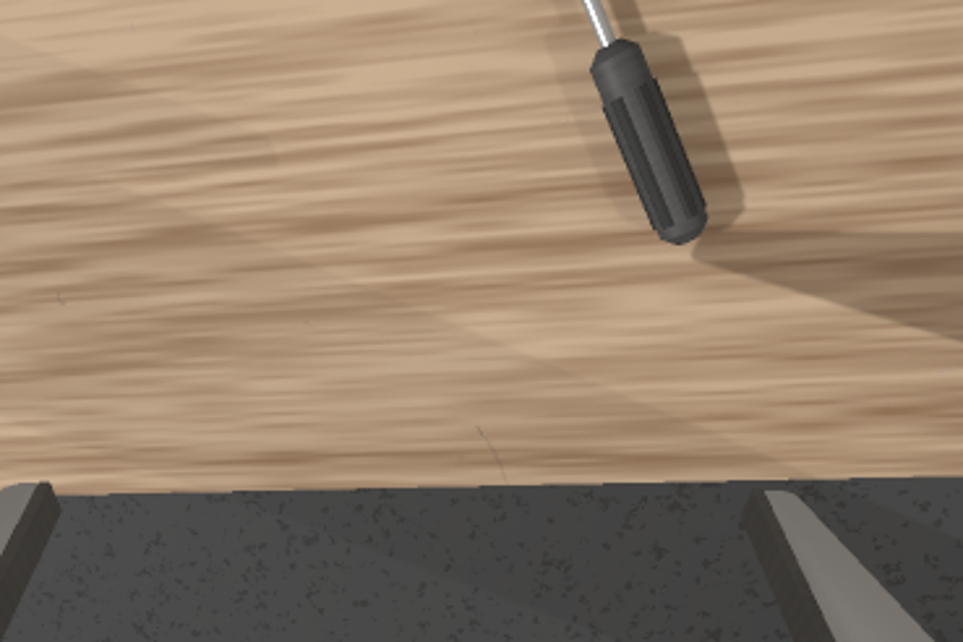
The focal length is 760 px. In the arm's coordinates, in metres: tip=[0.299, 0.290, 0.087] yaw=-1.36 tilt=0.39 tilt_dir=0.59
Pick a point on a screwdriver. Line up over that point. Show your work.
Screwdriver: pixel (617, 61)
Spot straight below the gripper: (461, 336)
Offset right in the image: about 0.030 m
Offset up in the image: about 0.060 m
Image right, in the arm's axes = (cos(yaw), sin(yaw)) = (cos(-1.36), sin(-1.36)) = (0.209, -0.978)
Image up, in the arm's axes = (-sin(yaw), cos(yaw)) = (0.978, 0.209)
Move = offset right * image right + offset up * image up = 0.030 * (0.209, -0.978) + 0.060 * (0.978, 0.209) = (0.065, -0.017) m
New position = tip + move = (0.299, 0.290) + (0.065, -0.017) = (0.364, 0.273) m
Distance to move = sqrt(0.065^2 + (-0.017)^2) = 0.067 m
Already lined up (within 0.02 m)? 0.067 >= 0.02, so no
